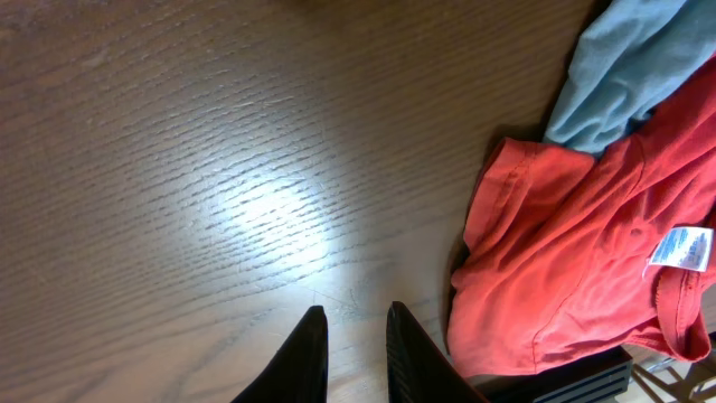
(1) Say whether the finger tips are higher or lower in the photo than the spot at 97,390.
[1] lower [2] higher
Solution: 2
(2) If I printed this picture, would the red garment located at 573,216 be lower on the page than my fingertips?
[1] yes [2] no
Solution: 2
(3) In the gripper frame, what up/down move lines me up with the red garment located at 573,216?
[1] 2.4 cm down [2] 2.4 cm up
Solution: 1
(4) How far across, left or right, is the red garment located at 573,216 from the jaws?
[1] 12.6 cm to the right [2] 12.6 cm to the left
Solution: 1
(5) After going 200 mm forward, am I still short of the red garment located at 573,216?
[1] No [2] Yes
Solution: 1
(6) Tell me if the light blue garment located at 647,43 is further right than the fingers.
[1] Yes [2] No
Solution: 1
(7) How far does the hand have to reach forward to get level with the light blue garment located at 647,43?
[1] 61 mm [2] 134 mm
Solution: 2
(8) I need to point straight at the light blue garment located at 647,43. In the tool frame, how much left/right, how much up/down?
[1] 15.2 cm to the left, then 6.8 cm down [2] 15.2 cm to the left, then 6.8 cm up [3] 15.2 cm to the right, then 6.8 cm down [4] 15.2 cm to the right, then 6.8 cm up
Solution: 4
